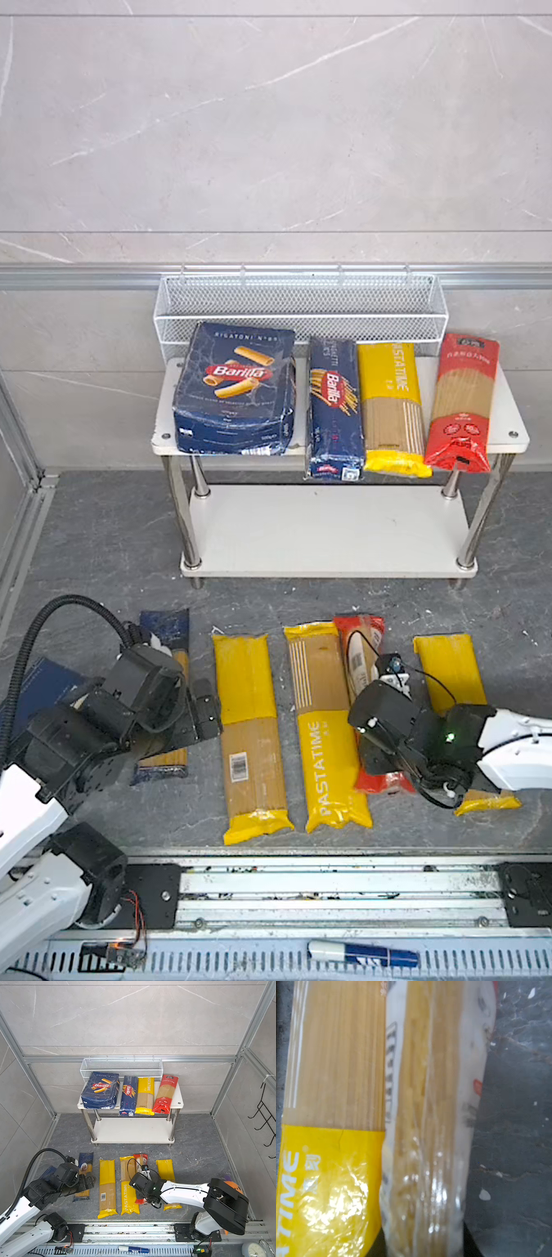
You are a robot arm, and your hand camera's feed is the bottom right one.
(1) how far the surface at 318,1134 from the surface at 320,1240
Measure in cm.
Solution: 6.1 centimeters
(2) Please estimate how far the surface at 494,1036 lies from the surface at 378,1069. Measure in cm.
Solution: 8.4 centimeters
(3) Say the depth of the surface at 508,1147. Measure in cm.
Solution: 10.1 centimeters
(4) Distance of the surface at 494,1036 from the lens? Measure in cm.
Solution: 10.6 centimeters
